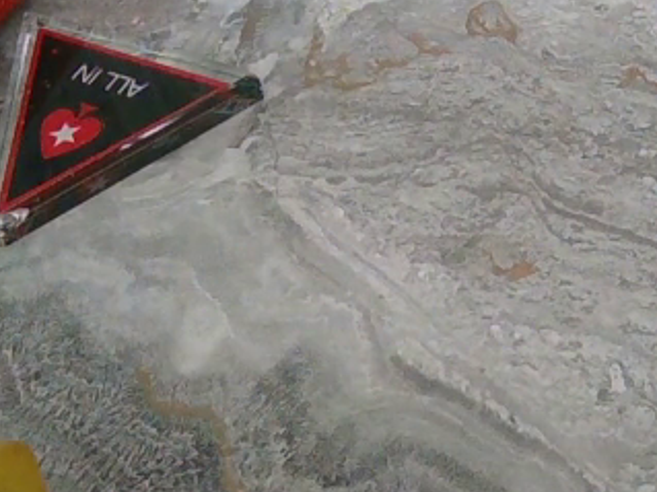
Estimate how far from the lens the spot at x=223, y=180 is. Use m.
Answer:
About 0.186 meters.
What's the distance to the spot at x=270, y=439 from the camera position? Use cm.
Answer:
About 15.2 centimeters.
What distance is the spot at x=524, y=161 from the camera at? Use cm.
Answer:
About 17.9 centimeters.
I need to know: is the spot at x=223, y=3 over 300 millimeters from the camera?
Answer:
No.
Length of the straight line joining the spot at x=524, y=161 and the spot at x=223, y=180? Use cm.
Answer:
About 6.8 centimeters.
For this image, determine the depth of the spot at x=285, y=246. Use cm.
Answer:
About 17.4 centimeters.
